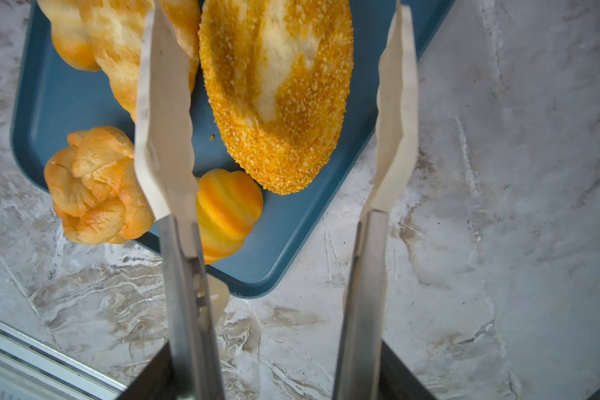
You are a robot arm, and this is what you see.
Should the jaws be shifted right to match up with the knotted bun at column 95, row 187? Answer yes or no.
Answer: no
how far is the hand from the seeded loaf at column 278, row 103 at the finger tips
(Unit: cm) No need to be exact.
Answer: 9 centimeters
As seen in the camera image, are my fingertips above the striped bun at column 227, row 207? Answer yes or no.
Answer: no
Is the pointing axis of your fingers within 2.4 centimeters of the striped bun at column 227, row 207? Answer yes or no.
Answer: no
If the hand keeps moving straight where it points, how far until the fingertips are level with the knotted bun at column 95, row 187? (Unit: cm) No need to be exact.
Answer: 9 centimeters
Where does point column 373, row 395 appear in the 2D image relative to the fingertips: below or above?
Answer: below
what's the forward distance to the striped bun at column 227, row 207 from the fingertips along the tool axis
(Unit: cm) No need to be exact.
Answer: 8 centimeters
